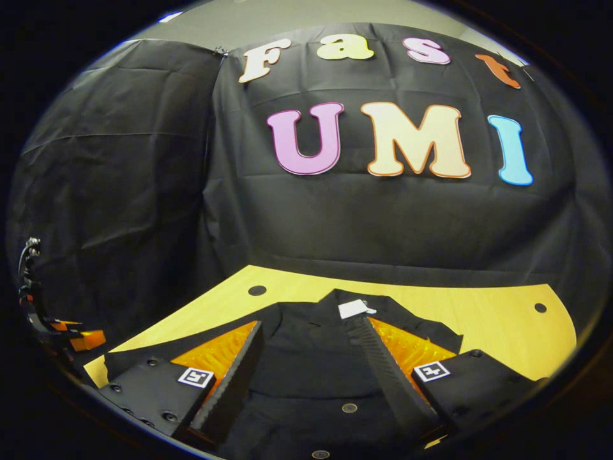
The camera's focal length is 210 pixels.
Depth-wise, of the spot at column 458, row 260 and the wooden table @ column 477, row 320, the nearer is the wooden table @ column 477, row 320.
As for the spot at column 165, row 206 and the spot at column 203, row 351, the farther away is the spot at column 165, row 206.
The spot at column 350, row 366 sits 27.0 cm from the camera.
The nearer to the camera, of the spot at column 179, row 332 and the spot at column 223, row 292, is the spot at column 179, row 332.
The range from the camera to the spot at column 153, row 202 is 61.2 cm.
